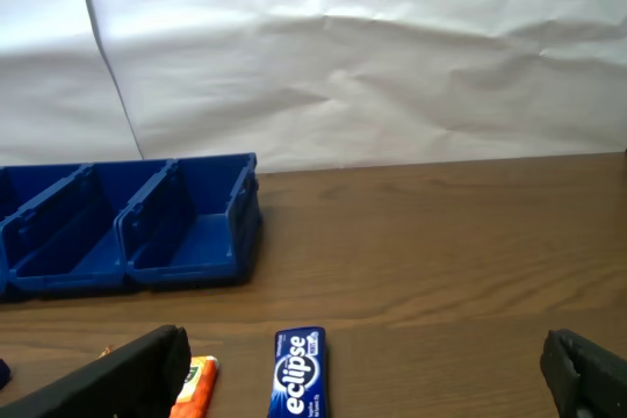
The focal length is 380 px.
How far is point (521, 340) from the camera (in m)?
0.31
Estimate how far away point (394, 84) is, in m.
0.56
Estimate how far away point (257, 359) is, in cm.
29.9
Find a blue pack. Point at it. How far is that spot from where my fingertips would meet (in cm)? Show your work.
Where the fingertips would meet: pixel (370, 329), depth ≈ 9.9 cm
Blue pack: pixel (297, 395), depth ≈ 24.6 cm
Ahead = object depth - fingertip depth = 24.6 - 9.9 = 14.7 cm
Right of the fingertips ≈ -4.7 cm
Down from the fingertips ≈ 8.8 cm
Distance = sqrt(ahead^2 + right^2 + down^2) = sqrt(14.7^2 + (-4.7)^2 + 8.8^2) = 17.8 cm
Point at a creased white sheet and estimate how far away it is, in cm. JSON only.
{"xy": [63, 117], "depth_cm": 53.4}
